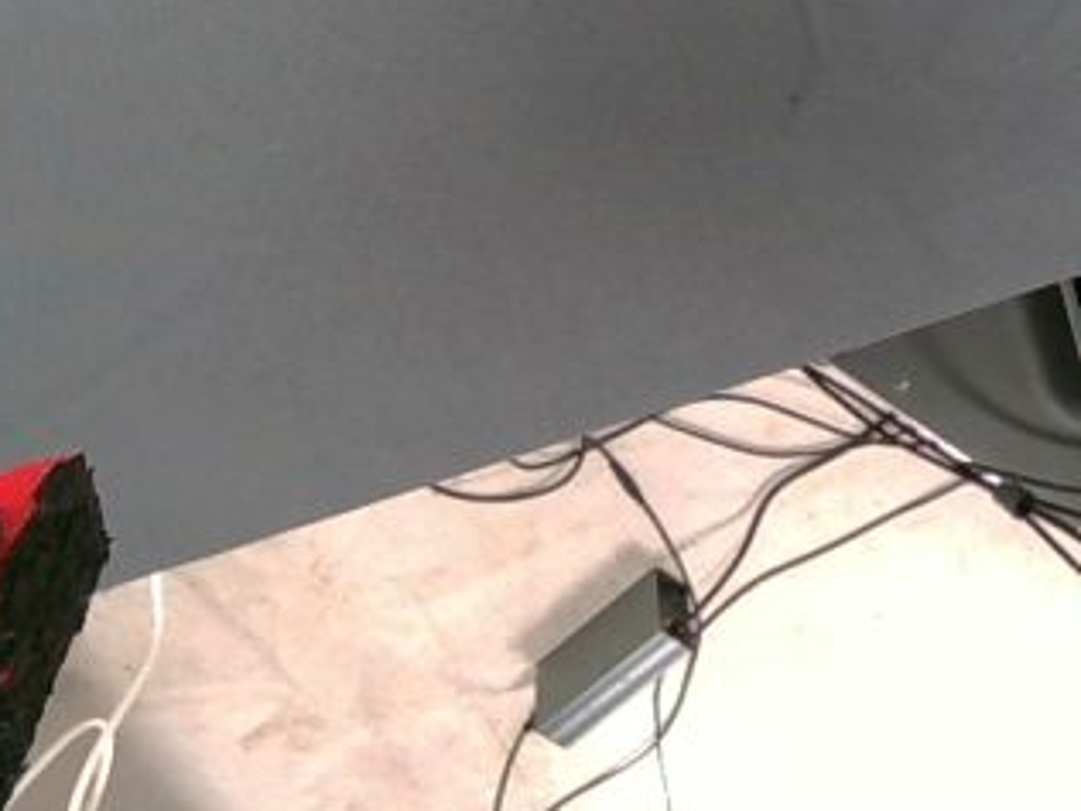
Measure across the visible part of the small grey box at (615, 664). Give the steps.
True size ≈ 9.6 cm
Edges: (584, 627), (637, 690)
Size in the image = sqrt((637 - 584)^2 + (690 - 627)^2) = 82 px
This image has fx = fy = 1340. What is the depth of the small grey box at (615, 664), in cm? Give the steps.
Depth = focal length * true size / size in the image = 1340 * 9.6 / 82 = 156.9 cm
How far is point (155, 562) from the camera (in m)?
0.333
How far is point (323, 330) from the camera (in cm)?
30.3
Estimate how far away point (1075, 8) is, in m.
0.276
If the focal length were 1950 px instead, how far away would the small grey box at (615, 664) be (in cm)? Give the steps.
Depth = focal length * true size / size in the image = 1950 * 9.6 / 82 = 228.3 cm
